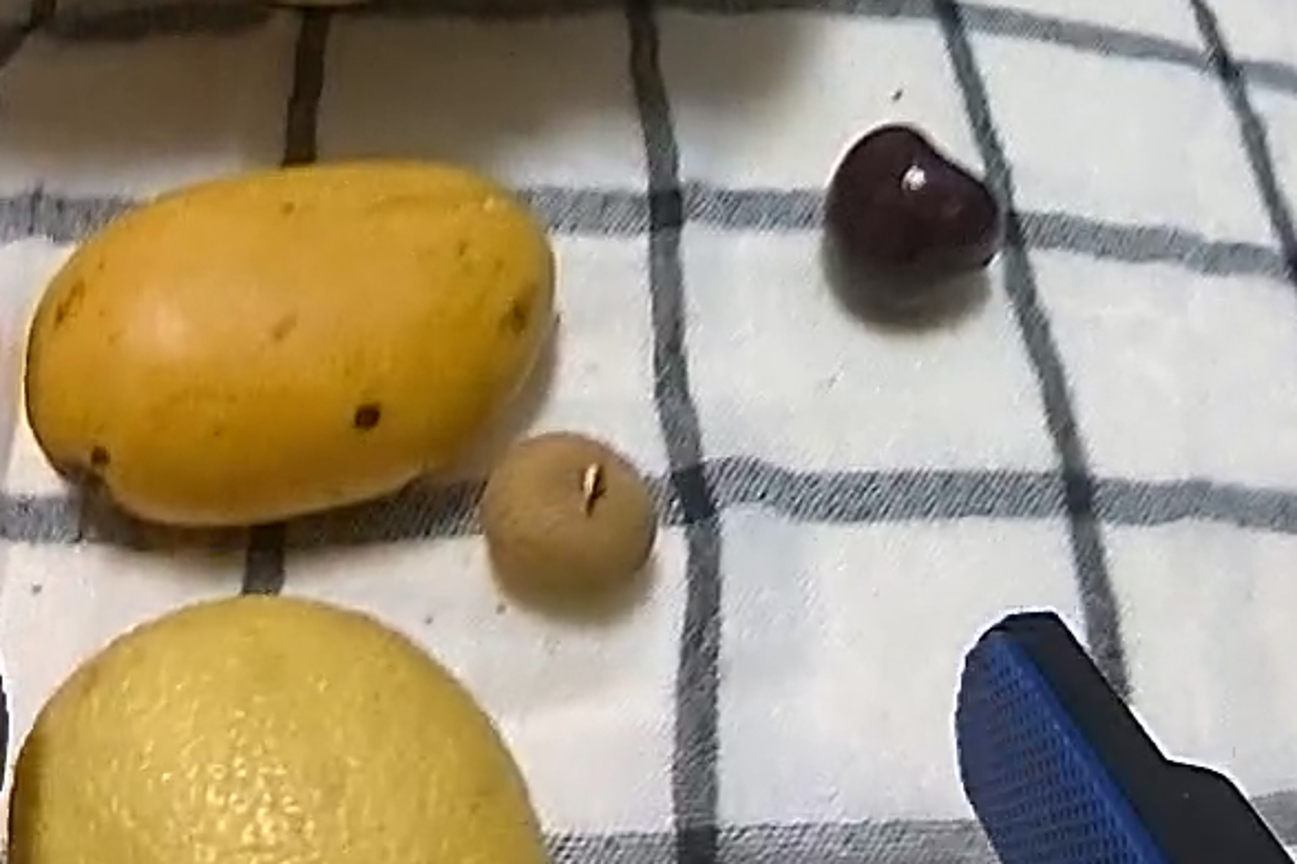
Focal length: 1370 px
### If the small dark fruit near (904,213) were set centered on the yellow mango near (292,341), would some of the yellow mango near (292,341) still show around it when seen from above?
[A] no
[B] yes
B

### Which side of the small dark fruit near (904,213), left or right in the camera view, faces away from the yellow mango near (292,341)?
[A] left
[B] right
B

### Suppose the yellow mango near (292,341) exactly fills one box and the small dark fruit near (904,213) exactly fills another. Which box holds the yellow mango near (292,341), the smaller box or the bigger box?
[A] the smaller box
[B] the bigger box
B

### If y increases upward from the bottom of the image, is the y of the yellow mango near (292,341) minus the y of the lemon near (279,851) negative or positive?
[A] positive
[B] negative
A

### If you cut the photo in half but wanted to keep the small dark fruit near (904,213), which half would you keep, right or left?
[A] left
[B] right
B

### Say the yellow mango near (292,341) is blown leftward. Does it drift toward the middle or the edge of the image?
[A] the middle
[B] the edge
B

